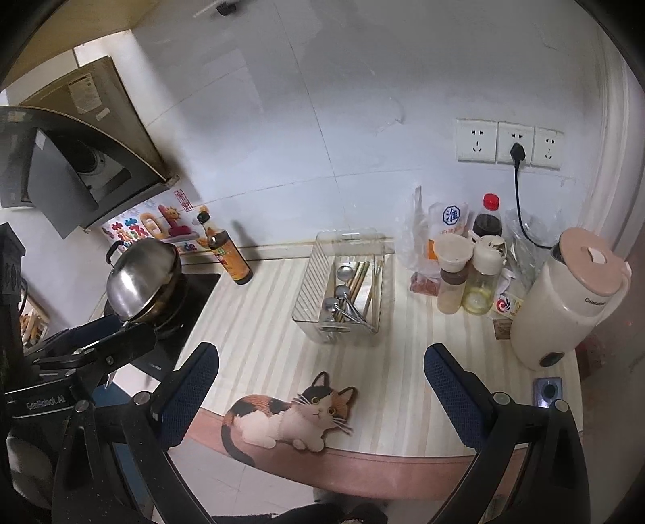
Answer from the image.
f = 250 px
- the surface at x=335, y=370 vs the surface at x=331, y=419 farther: The surface at x=335, y=370
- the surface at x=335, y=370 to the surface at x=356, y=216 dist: 360 millimetres
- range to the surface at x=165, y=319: 651 millimetres
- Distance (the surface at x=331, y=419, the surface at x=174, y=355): 504 millimetres
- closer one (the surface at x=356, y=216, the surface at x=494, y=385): The surface at x=494, y=385
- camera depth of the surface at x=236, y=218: 695 millimetres
